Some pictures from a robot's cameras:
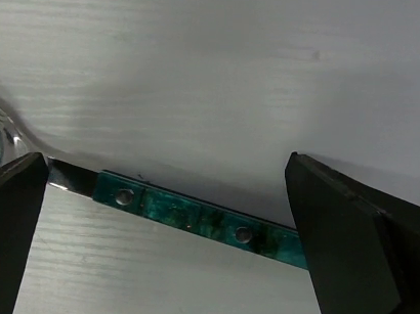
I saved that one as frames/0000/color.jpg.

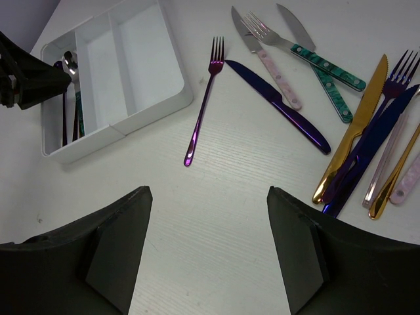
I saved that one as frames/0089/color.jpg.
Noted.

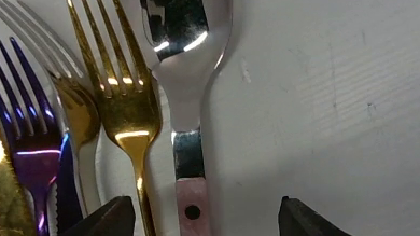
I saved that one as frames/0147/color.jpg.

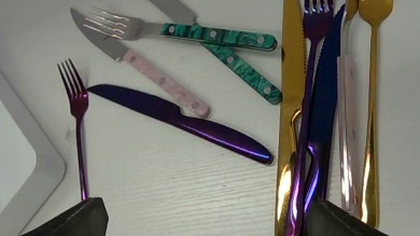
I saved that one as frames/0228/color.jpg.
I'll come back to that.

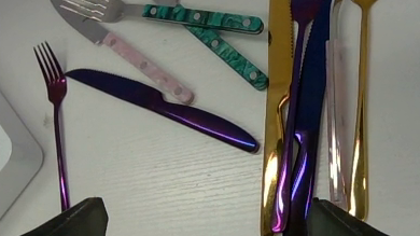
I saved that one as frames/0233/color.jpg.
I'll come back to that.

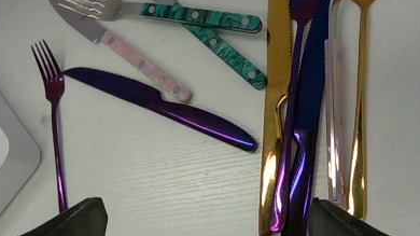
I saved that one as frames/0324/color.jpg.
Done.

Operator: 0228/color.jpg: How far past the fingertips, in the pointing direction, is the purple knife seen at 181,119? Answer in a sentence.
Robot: Depth-wise, along the approach, the purple knife seen at 181,119 lies in front of the fingers by 17.5 cm.
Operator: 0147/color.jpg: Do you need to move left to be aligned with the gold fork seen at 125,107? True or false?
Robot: True.
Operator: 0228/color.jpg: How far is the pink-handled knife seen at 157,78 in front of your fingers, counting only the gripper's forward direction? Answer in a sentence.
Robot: Moving straight along its axis, the tool tip reaches the level of the pink-handled knife seen at 157,78 after 21.8 cm.
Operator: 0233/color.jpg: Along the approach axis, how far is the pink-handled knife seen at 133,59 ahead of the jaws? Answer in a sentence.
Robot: The forward distance from the fingertips along the gripper's axis to the pink-handled knife seen at 133,59 is 21.9 cm.
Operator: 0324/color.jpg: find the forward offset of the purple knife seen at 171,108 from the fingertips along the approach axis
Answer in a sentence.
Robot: The forward distance from the fingertips along the gripper's axis to the purple knife seen at 171,108 is 16.7 cm.
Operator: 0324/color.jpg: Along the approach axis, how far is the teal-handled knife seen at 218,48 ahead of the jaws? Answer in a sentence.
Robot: Ignoring sideways offset, the teal-handled knife seen at 218,48 is ahead of the fingertips along the gripper's pointing direction by 19.4 cm.
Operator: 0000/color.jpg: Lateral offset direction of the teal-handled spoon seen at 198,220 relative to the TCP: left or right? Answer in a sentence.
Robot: To line up with the teal-handled spoon seen at 198,220, the gripper must shift right.
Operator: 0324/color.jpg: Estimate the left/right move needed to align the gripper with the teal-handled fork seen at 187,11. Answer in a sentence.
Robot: To line the gripper up with the teal-handled fork seen at 187,11, it needs to move 1.6 cm to the left.
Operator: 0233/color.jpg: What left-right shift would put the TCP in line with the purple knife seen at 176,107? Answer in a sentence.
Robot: The lateral offset of the purple knife seen at 176,107 from the gripper fingertips is 2.4 cm to the left.
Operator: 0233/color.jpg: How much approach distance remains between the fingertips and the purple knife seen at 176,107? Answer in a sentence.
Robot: The approach depth from the fingertips to the purple knife seen at 176,107 is about 16.7 cm.
